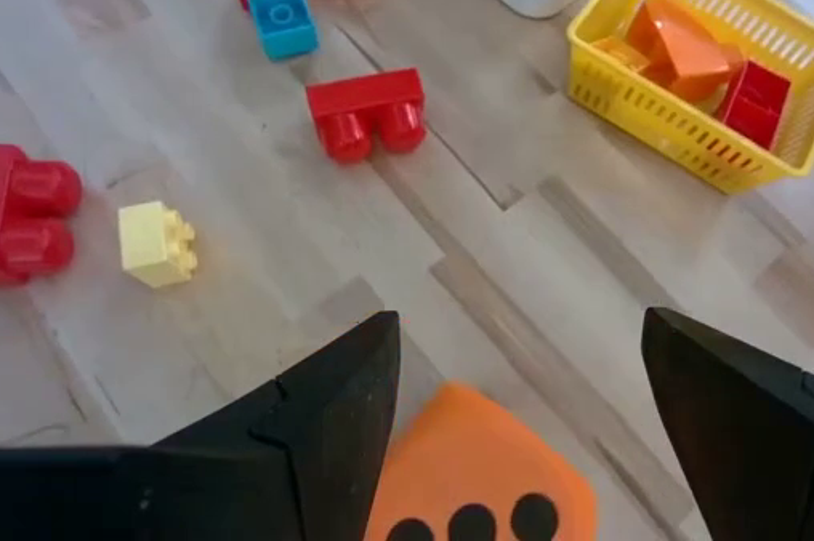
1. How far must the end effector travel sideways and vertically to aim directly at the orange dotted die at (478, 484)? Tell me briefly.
It needs 1.3 cm to the left and 8.5 cm down.
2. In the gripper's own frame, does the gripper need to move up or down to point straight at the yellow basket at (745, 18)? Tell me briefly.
Go up.
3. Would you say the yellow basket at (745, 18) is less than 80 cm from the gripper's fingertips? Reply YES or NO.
YES
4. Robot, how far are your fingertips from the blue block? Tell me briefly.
That's about 29.3 cm.
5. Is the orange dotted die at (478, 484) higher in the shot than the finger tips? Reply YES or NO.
NO.
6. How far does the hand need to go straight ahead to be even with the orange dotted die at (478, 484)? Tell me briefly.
It's 4.6 cm.
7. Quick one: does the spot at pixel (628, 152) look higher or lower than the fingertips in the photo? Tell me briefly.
In the photo, the spot at pixel (628, 152) appears higher than the fingertips.
